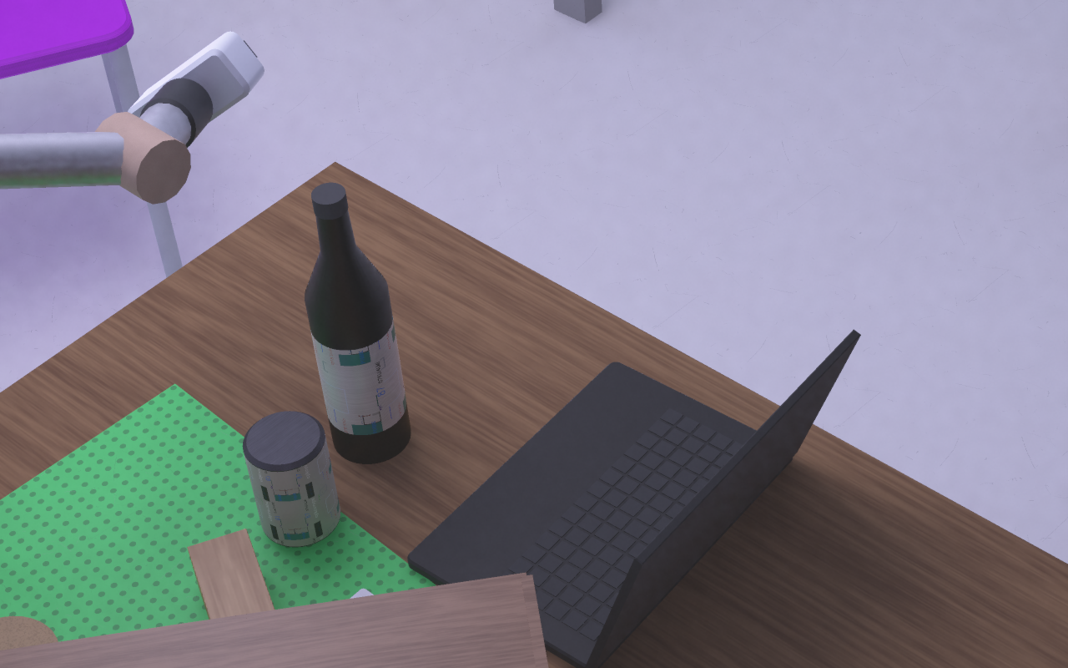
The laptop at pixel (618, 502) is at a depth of 182 cm.
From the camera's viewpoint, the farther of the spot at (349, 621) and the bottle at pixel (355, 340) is the bottle at pixel (355, 340).
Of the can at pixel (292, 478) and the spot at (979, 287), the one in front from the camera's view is the can at pixel (292, 478).
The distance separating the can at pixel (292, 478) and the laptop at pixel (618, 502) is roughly 30 cm.
